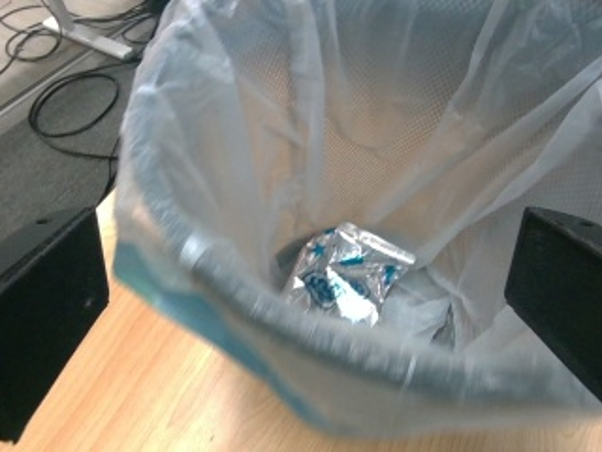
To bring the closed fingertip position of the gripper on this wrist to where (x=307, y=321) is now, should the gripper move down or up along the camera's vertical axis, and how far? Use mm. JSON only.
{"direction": "down", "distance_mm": 23}

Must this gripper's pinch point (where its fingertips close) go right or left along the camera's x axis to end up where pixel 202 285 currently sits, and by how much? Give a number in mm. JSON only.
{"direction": "left", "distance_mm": 33}

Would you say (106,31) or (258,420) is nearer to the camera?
(258,420)

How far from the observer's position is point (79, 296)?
8.0cm

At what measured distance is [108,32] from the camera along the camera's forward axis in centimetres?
174.5

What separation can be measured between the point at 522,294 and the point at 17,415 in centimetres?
9.9

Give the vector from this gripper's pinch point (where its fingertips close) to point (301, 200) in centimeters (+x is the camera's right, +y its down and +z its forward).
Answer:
(-0.4, -2.4, 24.7)

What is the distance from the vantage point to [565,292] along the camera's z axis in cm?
8.0

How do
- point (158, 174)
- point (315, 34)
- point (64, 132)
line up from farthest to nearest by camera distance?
1. point (64, 132)
2. point (315, 34)
3. point (158, 174)

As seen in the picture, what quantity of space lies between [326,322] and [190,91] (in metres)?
0.126

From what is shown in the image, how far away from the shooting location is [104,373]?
0.357 meters

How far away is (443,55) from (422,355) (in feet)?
0.694

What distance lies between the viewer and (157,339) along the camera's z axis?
37.5cm

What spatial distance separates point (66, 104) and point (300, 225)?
148.2cm

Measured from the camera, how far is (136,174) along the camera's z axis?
136mm

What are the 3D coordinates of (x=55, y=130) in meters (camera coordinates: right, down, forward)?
(-0.879, -0.340, 1.411)

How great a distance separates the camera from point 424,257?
14.62 inches

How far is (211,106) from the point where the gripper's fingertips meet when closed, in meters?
0.115

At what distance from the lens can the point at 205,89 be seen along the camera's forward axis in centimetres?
19.0

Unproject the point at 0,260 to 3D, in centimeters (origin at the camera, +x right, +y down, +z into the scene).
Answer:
(-4.9, 0.6, 6.4)

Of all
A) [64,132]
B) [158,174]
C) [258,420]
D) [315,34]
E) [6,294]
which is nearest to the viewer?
[6,294]

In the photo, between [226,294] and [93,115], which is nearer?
[226,294]

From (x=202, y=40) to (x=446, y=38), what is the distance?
14.7 cm

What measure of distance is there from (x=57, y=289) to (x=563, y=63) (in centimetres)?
24.9

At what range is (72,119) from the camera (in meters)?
1.440

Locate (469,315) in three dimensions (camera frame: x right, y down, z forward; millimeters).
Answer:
(139, 74, 346)
